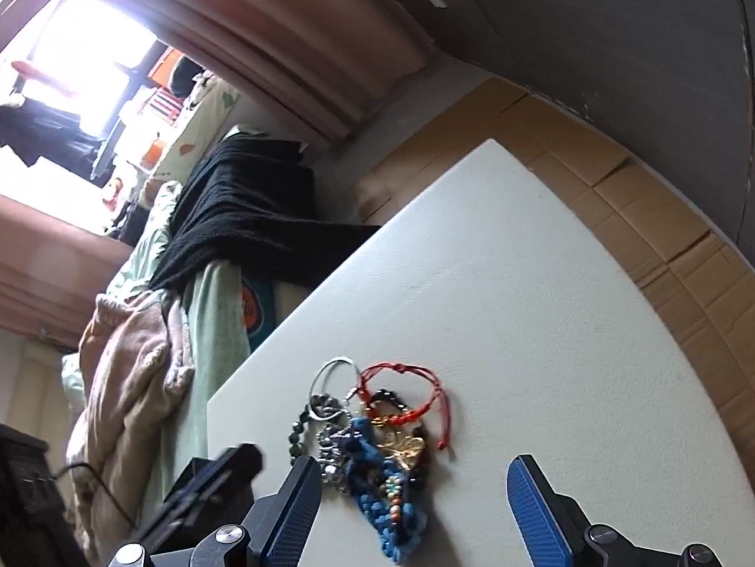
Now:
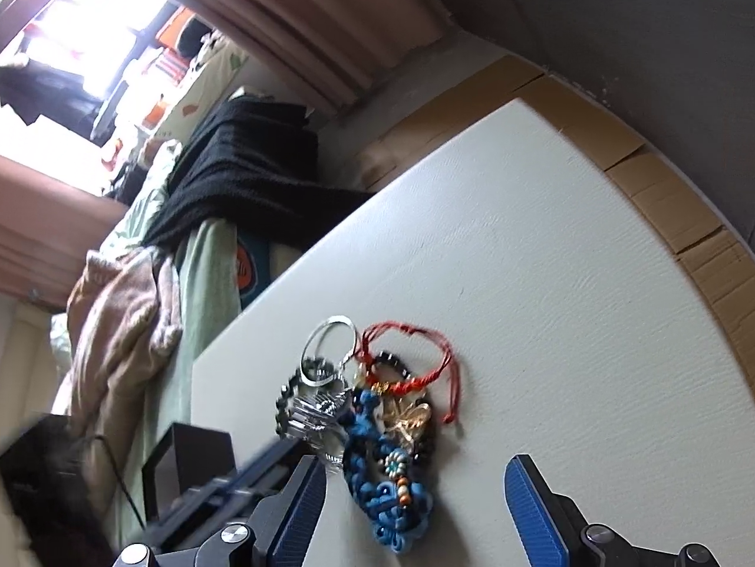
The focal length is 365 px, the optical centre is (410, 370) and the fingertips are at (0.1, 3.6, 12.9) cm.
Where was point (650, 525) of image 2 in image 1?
[639, 532]
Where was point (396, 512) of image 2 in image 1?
[391, 528]
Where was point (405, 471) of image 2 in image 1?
[400, 492]
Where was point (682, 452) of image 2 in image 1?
[658, 464]
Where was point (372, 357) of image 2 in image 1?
[370, 394]
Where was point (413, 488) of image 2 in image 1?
[405, 507]
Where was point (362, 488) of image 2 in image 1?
[373, 507]
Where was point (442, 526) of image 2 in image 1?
[438, 542]
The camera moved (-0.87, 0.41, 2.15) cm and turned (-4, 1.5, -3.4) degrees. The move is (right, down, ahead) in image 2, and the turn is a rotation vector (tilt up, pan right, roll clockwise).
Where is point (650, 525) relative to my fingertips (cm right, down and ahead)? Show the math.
In image 1: (639, 532)
Lens distortion: too large to triangulate
Depth by eye ≈ 11.3 cm
Right of the camera ≈ 9.6 cm
Down from the camera ≈ 6.2 cm
From the fingertips = (right, down, depth) − fingertips = (9.6, 6.2, 11.3) − (0.1, 3.6, 12.9) = (9.5, 2.6, -1.6) cm
If I closed now, would that point be between the fingertips? no
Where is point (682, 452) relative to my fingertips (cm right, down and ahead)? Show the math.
In image 1: (658, 464)
Lens distortion: too large to triangulate
Depth by eye ≈ 11.2 cm
Right of the camera ≈ 10.7 cm
Down from the camera ≈ 3.3 cm
From the fingertips = (right, down, depth) − fingertips = (10.7, 3.3, 11.2) − (0.1, 3.6, 12.9) = (10.6, -0.3, -1.7) cm
If I closed now, would that point be between the fingertips? no
